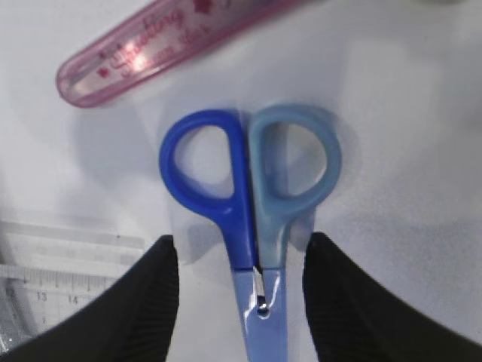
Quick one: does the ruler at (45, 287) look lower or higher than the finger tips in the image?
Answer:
Lower
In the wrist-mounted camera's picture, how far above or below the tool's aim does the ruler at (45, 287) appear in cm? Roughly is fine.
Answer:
Down: 1 centimetre
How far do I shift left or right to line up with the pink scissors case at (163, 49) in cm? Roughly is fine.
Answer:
Left: 2 centimetres
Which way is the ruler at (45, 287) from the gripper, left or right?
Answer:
Left
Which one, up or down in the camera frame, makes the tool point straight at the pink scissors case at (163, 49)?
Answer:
Up
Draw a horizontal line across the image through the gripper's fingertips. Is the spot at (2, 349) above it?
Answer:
No
